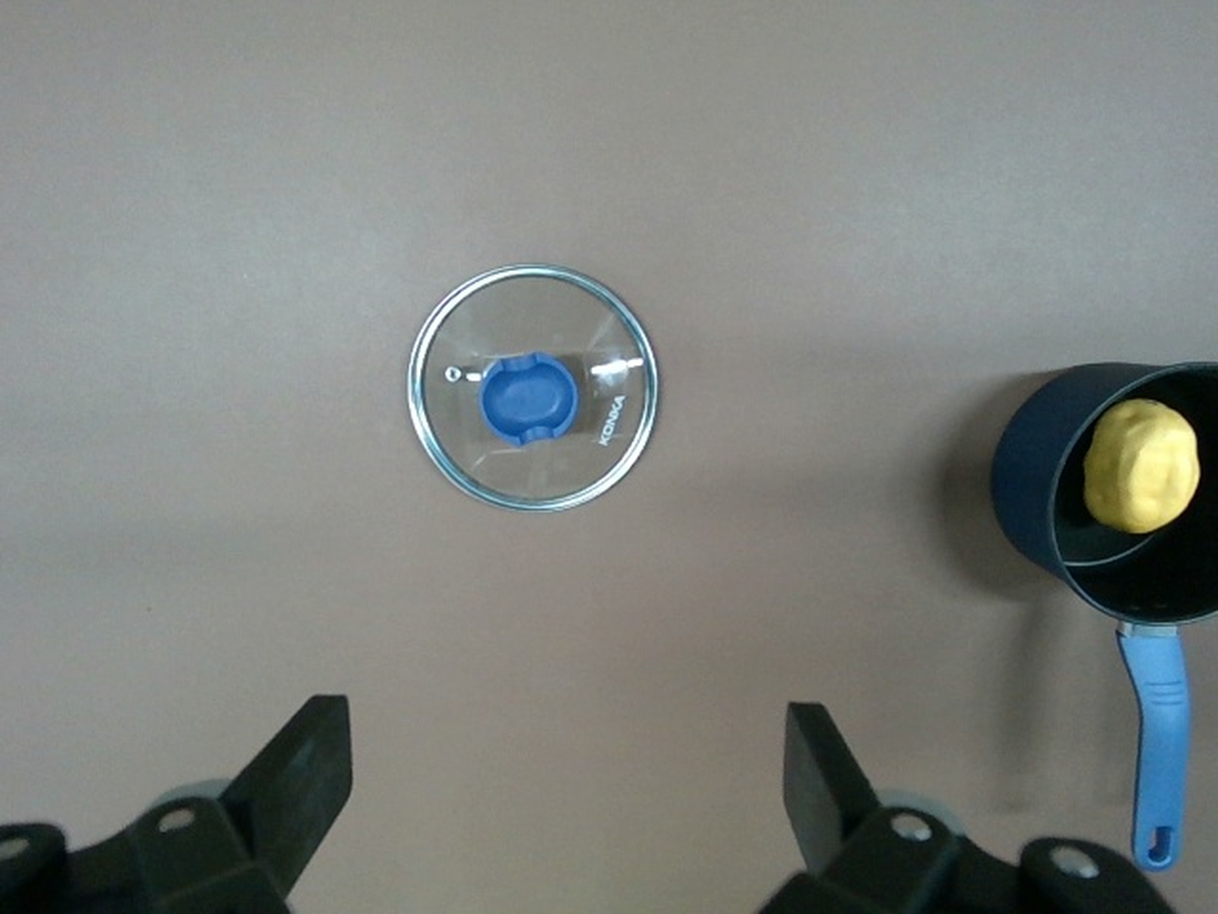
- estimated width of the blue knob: 6cm
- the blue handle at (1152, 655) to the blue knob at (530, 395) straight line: 44cm
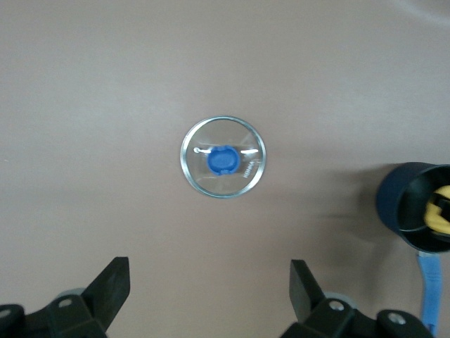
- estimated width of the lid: 18cm
